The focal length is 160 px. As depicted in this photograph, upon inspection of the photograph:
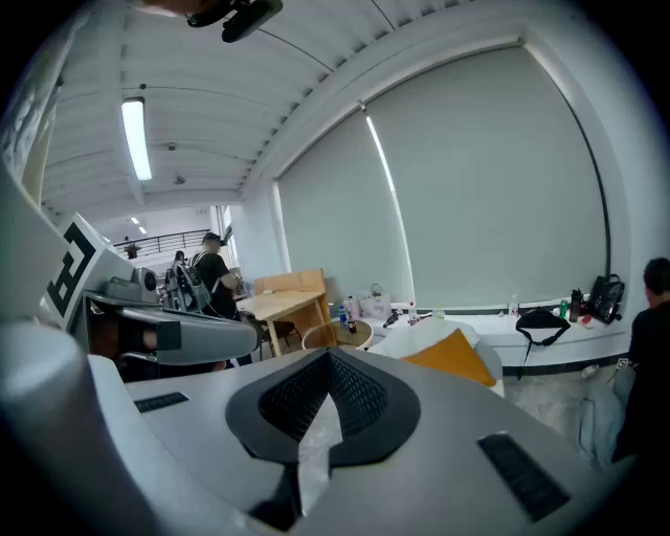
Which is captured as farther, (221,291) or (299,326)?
(299,326)

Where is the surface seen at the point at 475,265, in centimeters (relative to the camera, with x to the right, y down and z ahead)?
(104.6, -1.7, 93.7)

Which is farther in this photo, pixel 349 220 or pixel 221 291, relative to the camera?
pixel 349 220

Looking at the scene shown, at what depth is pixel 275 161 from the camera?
190.2 centimetres

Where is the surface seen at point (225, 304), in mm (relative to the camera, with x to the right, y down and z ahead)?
(-964, 324, 1229)

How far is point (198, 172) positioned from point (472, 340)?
3.506 meters

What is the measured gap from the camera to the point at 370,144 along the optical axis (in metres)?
1.256

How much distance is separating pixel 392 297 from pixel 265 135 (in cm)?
248.9

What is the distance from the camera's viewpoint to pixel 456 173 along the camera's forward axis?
0.883 m

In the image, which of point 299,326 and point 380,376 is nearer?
point 380,376

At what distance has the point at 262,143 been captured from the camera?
1.722 m

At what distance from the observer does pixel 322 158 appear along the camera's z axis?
159.8 centimetres

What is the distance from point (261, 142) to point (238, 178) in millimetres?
873

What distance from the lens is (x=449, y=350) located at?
2.324 ft

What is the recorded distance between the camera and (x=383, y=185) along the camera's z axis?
129.6 centimetres

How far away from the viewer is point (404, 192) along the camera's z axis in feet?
3.831

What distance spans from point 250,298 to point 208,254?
41.14 inches
